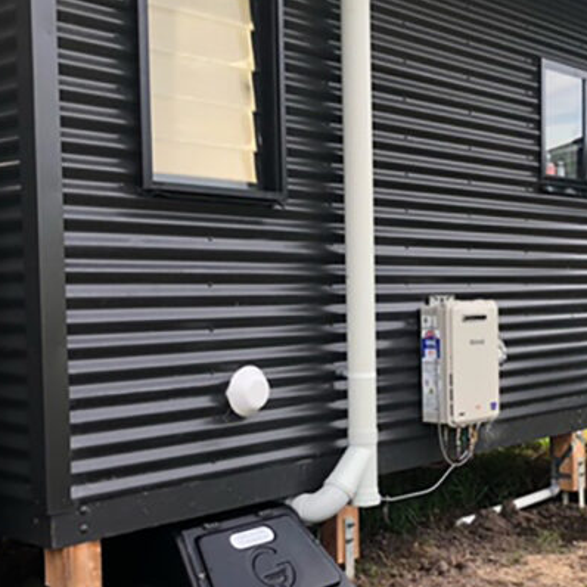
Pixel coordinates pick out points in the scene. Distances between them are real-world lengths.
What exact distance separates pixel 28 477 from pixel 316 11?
2.54m

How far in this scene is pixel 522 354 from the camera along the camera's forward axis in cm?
590

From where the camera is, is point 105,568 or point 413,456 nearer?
point 105,568

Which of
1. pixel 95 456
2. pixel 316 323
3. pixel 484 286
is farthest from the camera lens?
pixel 484 286

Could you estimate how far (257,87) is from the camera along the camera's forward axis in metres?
4.37

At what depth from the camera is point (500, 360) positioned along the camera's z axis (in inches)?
218

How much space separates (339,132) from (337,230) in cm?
47

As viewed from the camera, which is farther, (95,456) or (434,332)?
(434,332)

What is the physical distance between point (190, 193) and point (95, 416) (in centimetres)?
99

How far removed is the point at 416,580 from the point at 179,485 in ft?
4.77

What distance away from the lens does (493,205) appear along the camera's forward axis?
18.8 feet

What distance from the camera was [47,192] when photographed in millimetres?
3462

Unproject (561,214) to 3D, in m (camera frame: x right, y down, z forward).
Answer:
(1.74, -0.51, 6.29)

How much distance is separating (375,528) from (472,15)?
2999 mm

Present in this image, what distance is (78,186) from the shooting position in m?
3.59

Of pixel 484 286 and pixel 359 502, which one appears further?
pixel 484 286

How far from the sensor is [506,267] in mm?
5790

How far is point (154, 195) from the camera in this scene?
385 centimetres

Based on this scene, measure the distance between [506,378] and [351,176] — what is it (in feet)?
6.22

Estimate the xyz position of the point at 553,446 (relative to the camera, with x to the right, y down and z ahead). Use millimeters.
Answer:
(1783, 1044, 6522)

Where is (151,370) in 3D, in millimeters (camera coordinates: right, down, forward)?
(-558, 304, 3781)

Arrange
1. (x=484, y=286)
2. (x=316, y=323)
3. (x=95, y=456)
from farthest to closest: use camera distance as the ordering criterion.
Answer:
(x=484, y=286) > (x=316, y=323) > (x=95, y=456)

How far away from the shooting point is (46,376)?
3417mm
